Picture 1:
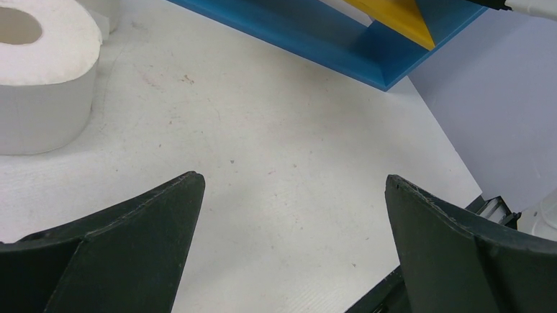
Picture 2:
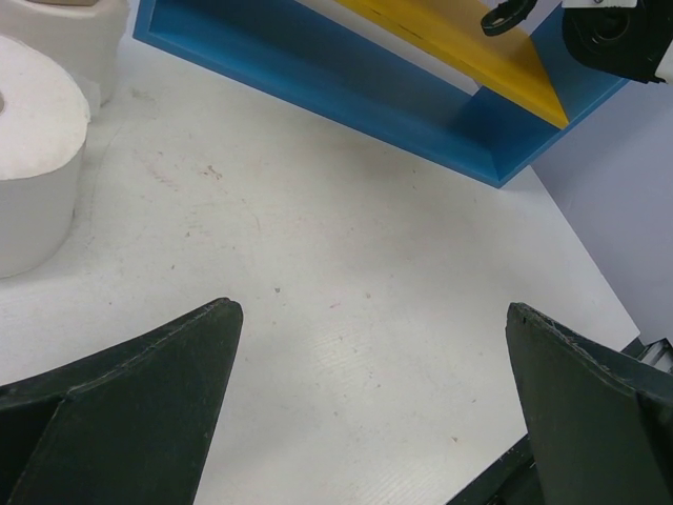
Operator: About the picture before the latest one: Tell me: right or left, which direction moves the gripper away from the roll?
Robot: right
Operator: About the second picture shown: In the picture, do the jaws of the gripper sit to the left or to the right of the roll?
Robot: right
